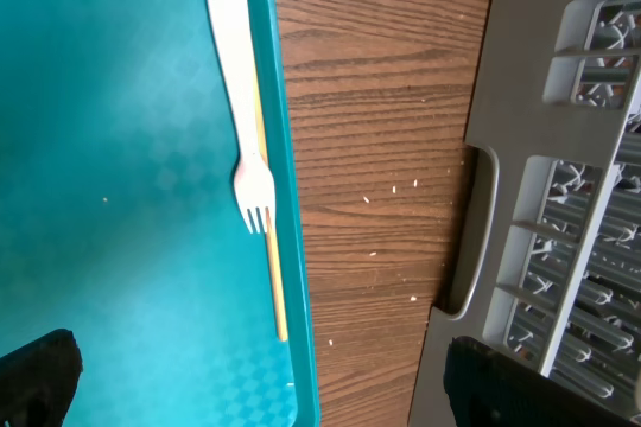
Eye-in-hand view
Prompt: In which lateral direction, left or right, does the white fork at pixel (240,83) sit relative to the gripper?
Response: left

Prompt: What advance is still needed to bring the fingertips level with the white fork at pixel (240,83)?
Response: roughly 0.168 meters

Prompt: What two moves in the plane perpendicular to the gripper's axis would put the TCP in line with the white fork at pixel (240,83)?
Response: 0.014 meters to the left, 0.041 meters up

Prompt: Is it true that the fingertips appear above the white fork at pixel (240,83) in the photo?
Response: no

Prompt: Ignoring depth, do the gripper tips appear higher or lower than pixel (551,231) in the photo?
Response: lower

